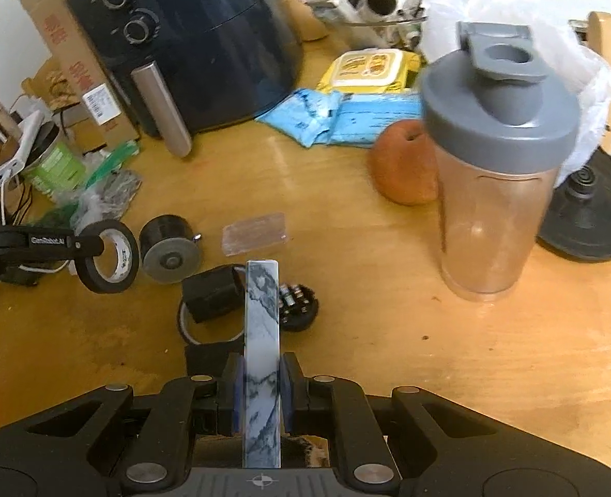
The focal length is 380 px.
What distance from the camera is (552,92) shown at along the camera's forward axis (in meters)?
0.150

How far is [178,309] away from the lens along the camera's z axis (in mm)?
350

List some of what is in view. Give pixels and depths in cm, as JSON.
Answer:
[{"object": "marbled slab", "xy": [263, 355], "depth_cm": 12.7}]

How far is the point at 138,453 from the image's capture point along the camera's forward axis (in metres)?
0.055

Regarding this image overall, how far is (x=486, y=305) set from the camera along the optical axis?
0.286 meters

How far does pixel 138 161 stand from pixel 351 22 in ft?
1.223

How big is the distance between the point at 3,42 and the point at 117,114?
692 millimetres

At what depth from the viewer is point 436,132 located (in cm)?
18.3

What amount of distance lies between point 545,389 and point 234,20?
1.611 ft

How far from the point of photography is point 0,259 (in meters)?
0.188

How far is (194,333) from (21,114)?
2.458ft

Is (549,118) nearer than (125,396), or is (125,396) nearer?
(125,396)

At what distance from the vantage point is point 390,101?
1.309 feet

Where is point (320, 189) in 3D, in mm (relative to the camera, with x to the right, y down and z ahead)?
(17, -62, 408)

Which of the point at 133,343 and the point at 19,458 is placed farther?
the point at 133,343

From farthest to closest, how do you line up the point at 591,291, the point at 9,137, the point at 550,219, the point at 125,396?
the point at 9,137 > the point at 550,219 > the point at 591,291 > the point at 125,396

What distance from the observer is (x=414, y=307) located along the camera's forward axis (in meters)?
0.303

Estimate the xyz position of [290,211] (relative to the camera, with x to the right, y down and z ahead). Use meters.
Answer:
(-0.016, -0.038, 0.401)
